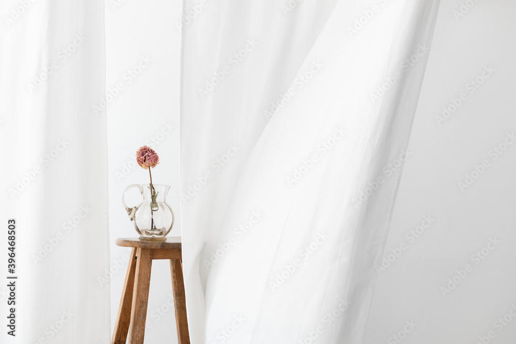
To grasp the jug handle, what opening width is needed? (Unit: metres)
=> about 0.07 m
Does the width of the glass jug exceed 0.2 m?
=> no
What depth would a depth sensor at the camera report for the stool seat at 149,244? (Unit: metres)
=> about 1.60 m
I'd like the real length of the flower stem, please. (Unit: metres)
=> about 0.19 m
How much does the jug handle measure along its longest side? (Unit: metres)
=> about 0.11 m
